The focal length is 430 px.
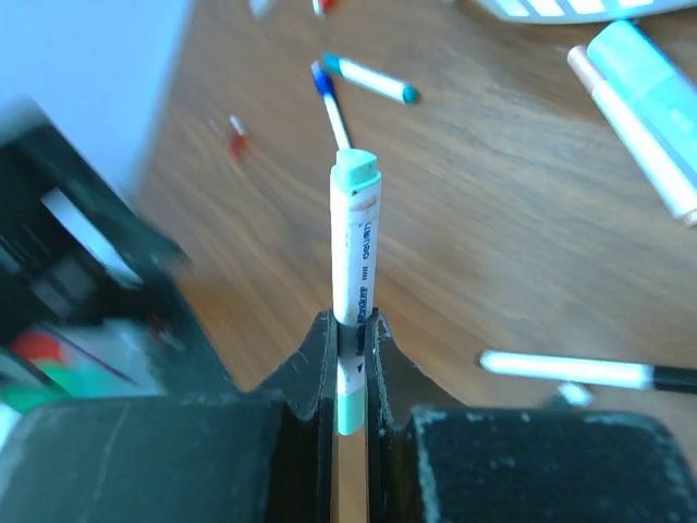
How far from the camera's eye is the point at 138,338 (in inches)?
25.89

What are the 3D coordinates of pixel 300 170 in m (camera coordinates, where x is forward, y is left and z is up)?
(0.434, 0.058, 0.099)

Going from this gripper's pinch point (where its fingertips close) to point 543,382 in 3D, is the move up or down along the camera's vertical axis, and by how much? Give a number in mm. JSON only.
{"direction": "down", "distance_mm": 51}

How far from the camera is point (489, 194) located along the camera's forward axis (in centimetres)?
29.0

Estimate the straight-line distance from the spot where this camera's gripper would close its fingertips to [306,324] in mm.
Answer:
265

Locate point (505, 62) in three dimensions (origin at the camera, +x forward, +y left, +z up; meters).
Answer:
(0.289, -0.101, 0.140)

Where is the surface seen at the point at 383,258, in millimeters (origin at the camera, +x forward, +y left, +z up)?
(349, -22, 8)

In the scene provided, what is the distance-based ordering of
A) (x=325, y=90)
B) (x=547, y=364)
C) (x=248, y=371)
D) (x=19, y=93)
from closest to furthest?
(x=547, y=364) < (x=325, y=90) < (x=248, y=371) < (x=19, y=93)

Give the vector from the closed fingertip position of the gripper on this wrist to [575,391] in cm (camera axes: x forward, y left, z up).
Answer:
(8.7, -12.3, -5.1)

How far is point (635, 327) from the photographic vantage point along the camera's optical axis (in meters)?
0.226

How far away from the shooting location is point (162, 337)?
606mm

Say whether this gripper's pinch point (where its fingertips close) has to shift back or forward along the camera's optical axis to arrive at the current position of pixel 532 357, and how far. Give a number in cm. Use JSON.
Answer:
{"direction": "forward", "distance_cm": 10.8}

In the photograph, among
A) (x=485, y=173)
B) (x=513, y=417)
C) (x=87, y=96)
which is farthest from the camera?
(x=87, y=96)

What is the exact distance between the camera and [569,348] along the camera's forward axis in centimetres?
24.8

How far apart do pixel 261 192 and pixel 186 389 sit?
273 millimetres

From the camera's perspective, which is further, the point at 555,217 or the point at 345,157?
the point at 555,217

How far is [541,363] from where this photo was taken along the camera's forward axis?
0.251 meters

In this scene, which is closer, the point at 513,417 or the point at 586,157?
the point at 513,417

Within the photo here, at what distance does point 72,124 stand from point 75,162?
0.552 meters

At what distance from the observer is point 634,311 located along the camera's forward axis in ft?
0.745

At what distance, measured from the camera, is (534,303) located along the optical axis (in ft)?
0.866

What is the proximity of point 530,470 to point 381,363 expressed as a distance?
65 millimetres

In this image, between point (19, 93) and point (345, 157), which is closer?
point (345, 157)

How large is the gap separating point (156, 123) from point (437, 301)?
24.34 inches

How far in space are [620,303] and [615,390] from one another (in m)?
0.047

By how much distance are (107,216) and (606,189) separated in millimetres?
283

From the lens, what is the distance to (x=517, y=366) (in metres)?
0.260
